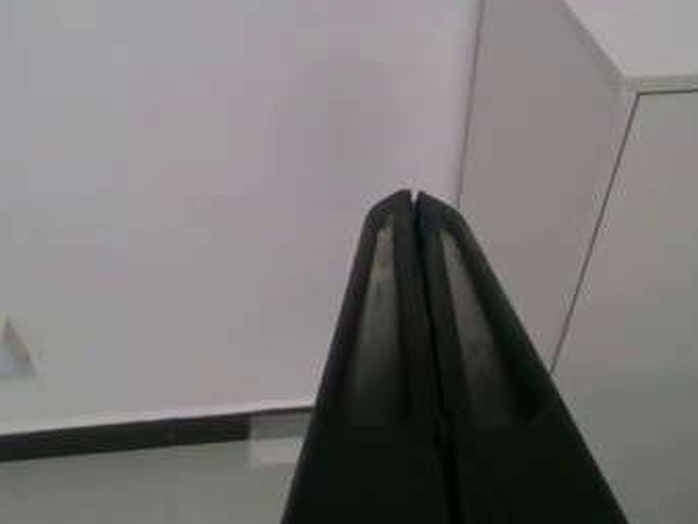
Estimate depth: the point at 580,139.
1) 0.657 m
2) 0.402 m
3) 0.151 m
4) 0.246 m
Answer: 2
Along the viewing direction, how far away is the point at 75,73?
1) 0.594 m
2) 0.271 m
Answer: 1
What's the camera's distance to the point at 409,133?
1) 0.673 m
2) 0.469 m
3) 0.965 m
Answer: 1
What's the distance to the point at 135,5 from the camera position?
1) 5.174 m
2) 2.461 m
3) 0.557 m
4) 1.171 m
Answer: 3
